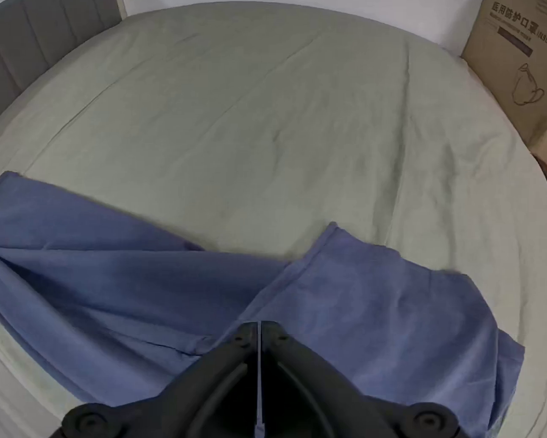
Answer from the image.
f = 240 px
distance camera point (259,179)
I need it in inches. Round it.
roughly 9in

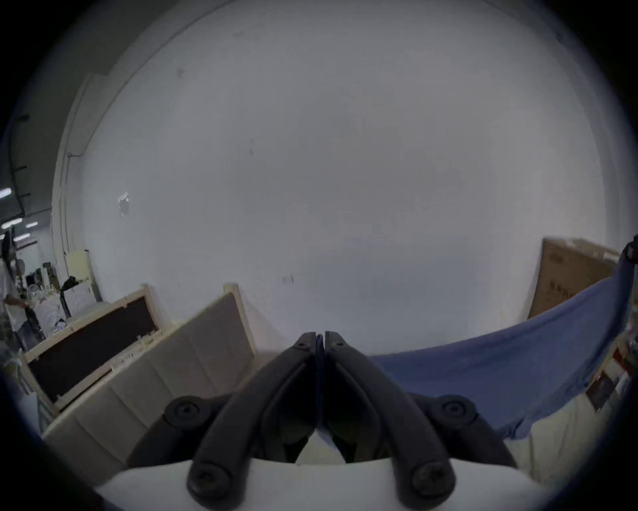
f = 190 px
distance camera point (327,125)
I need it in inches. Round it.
roughly 23in

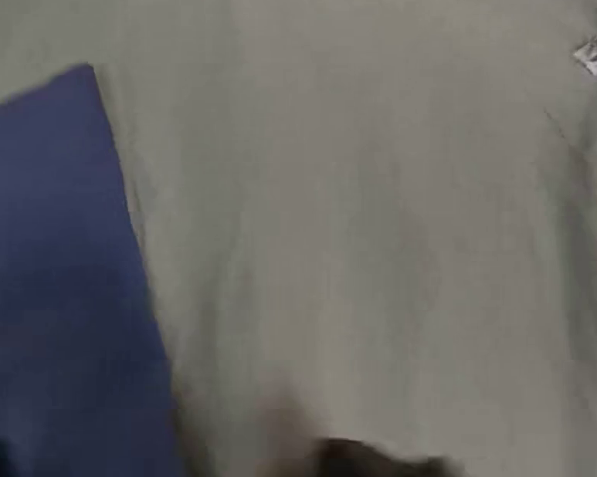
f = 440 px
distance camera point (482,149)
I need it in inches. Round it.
roughly 6in

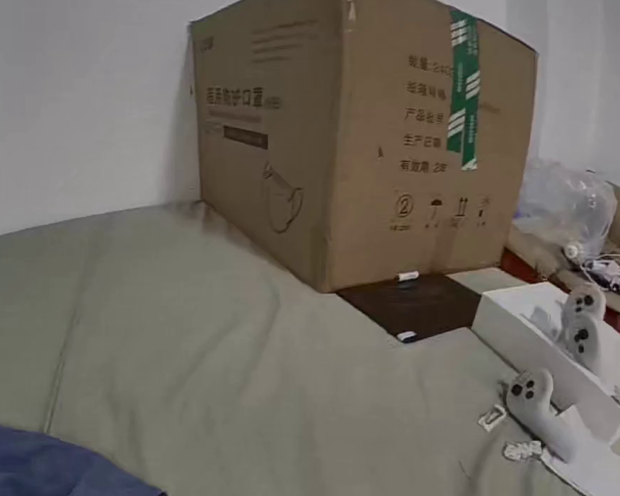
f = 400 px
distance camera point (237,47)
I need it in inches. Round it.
roughly 30in

